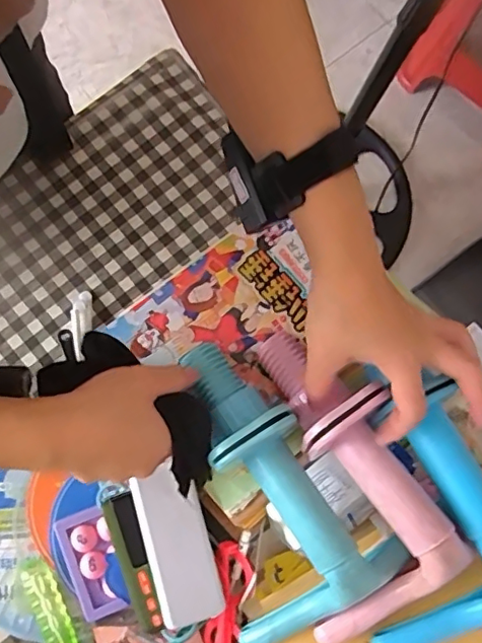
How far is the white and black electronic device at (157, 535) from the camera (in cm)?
46.7
